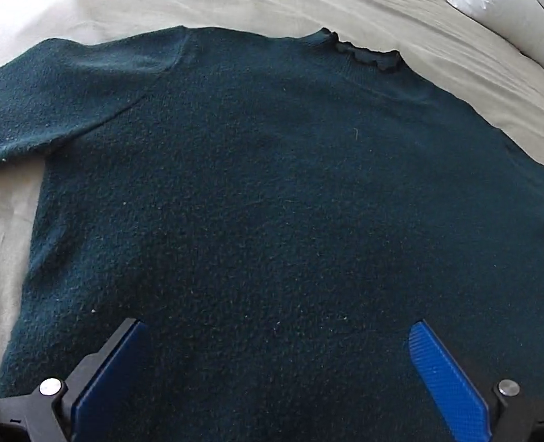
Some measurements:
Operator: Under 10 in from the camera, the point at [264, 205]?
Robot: Yes.
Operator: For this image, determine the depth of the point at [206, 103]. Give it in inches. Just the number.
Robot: 8.5
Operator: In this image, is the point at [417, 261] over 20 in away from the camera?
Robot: No.
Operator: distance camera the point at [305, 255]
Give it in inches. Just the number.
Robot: 7.0
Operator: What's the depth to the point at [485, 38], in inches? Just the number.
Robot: 26.9
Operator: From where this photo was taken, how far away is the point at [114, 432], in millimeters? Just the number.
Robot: 107
